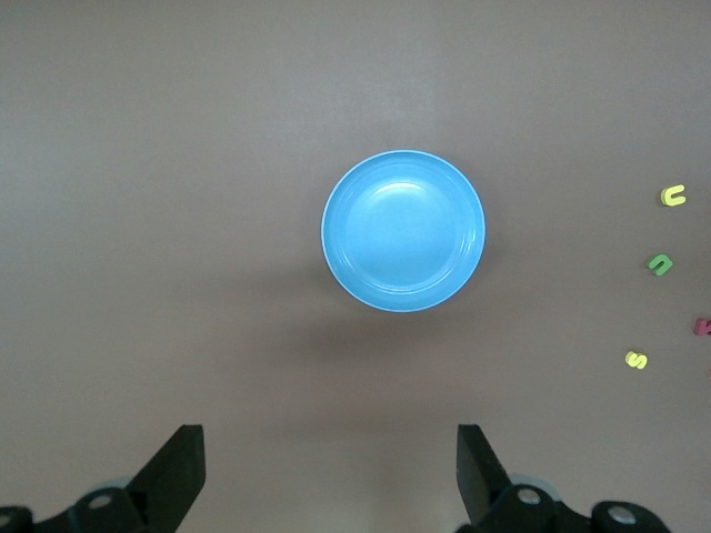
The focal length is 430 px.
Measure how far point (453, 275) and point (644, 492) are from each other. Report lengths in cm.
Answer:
Around 44.2 centimetres.
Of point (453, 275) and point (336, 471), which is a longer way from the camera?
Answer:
Point (336, 471).
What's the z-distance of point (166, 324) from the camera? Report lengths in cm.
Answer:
Around 57.6 centimetres.
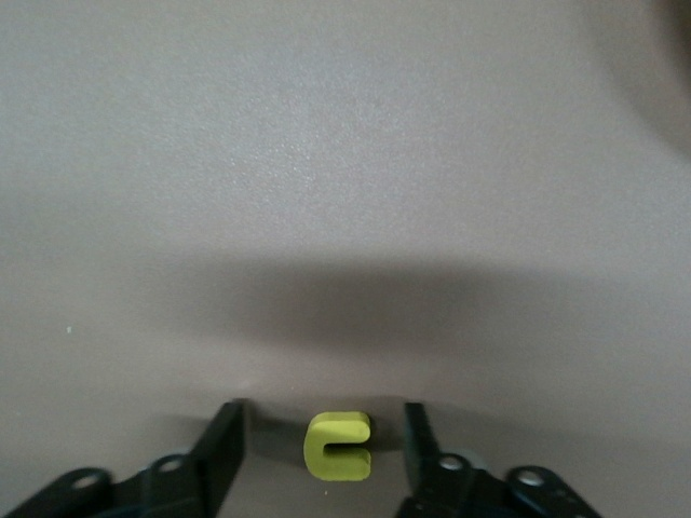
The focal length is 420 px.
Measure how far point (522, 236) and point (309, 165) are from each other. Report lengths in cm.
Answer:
Around 8.0 centimetres.
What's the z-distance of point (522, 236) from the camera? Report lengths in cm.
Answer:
Around 14.9 centimetres.
